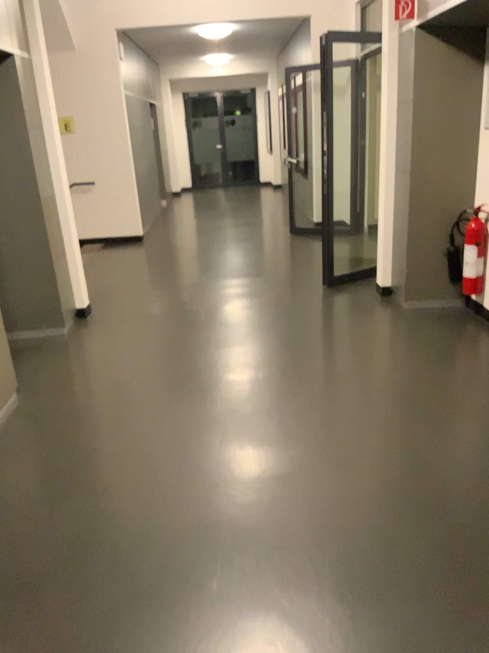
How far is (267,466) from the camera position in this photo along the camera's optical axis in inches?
99.3

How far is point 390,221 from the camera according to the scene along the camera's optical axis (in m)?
4.52

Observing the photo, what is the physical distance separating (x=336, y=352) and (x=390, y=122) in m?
1.88

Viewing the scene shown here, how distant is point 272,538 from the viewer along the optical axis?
2090 millimetres

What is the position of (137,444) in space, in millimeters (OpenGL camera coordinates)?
(-539, -633, -2779)

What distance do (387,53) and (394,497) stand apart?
135 inches

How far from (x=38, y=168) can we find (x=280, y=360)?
234cm

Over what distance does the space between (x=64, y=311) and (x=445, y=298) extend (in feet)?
10.2

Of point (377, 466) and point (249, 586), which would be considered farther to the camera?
point (377, 466)

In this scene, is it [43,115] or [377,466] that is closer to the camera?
[377,466]

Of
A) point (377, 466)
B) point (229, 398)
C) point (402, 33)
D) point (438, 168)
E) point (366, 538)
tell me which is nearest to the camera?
point (366, 538)

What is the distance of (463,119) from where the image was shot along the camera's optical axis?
4.00 metres

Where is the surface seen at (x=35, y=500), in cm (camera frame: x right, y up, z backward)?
(-92, -80, -241)

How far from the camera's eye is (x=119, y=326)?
4.44 meters

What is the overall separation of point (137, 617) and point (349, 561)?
0.75 metres

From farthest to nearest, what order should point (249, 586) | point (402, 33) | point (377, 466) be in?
point (402, 33)
point (377, 466)
point (249, 586)

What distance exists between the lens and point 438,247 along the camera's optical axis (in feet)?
14.3

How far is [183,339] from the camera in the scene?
4.10 metres

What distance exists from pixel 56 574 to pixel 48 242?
2848 millimetres

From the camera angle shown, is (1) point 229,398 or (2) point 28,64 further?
(2) point 28,64

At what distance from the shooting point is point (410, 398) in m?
3.04

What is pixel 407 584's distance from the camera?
1847mm

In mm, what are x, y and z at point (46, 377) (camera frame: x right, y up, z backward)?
(-1309, -385, -3619)
